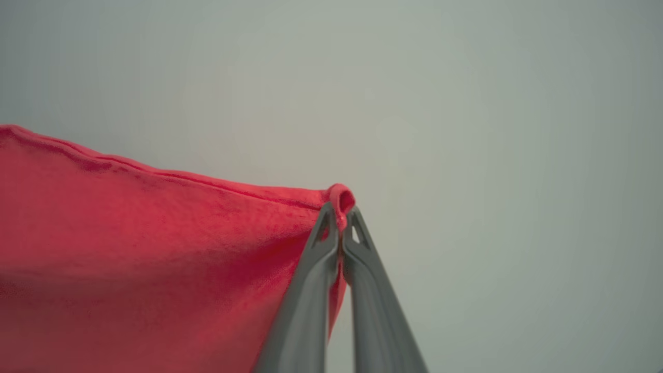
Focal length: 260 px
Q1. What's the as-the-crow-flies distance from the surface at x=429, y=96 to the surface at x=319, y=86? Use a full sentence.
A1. The 3D distance between the surface at x=429, y=96 and the surface at x=319, y=86 comes to 13.0 cm.

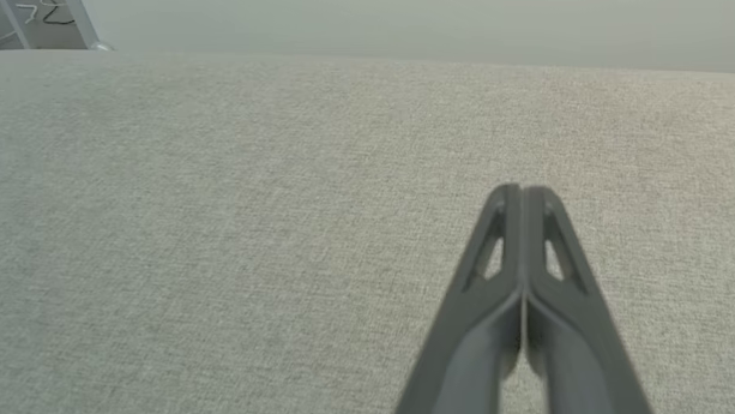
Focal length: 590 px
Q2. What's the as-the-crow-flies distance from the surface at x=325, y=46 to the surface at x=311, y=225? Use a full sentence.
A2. The 3D distance between the surface at x=325, y=46 and the surface at x=311, y=225 comes to 49.9 cm.

